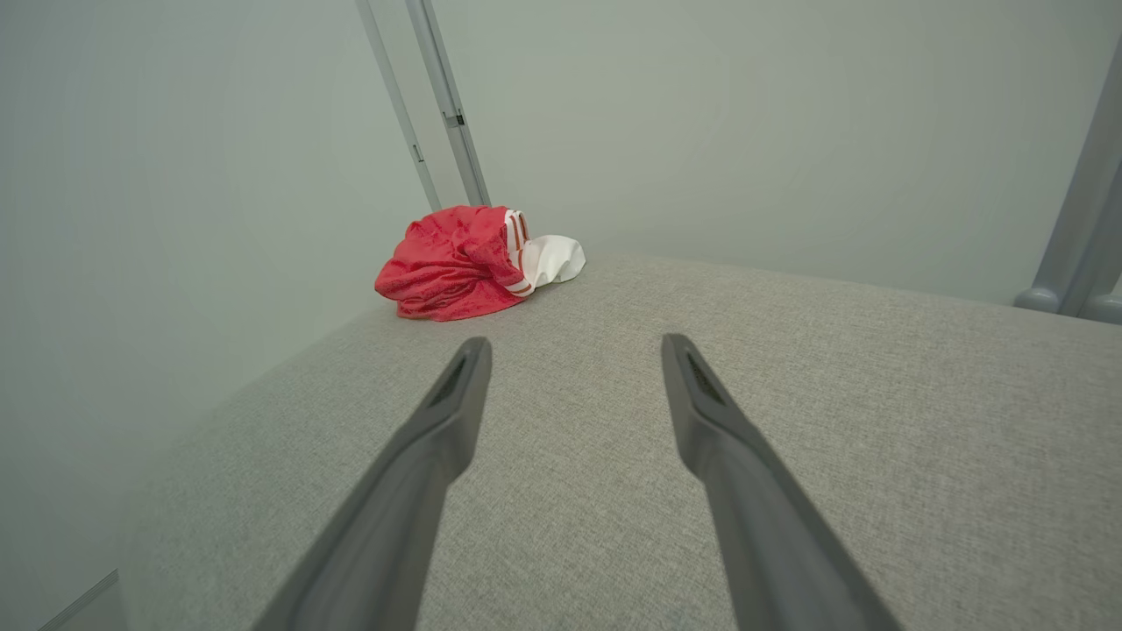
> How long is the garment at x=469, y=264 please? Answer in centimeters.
20.2
